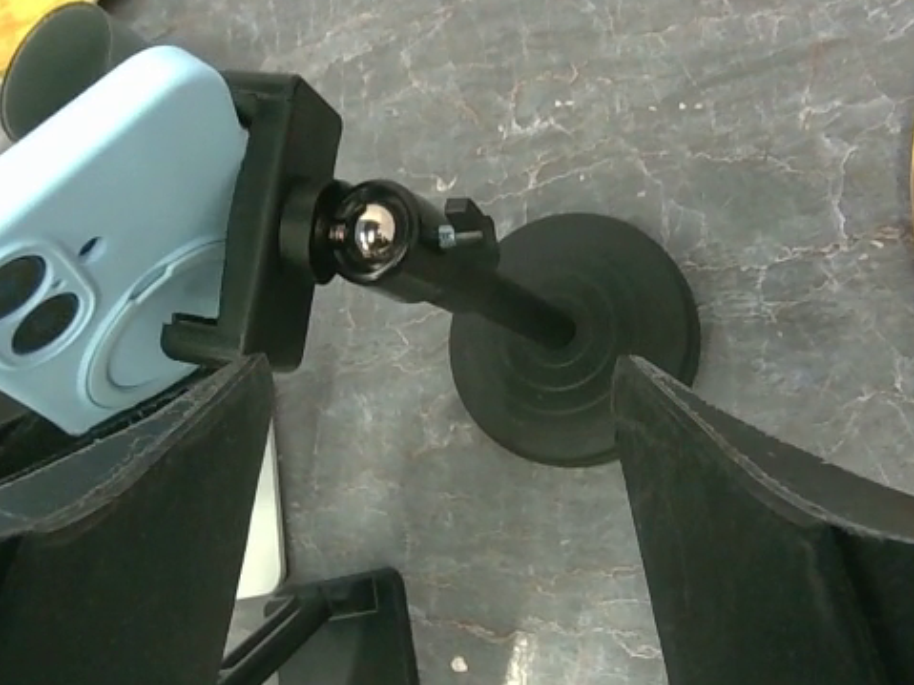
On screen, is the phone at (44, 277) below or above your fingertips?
The phone at (44, 277) appears above the fingertips in the 2D image.

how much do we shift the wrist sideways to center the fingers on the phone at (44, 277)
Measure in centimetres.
7.7 cm left.

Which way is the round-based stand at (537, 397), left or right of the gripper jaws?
Looks like right.

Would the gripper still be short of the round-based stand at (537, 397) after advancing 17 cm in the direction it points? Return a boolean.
false

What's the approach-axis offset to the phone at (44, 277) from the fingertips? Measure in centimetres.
Around 1.2 cm forward.

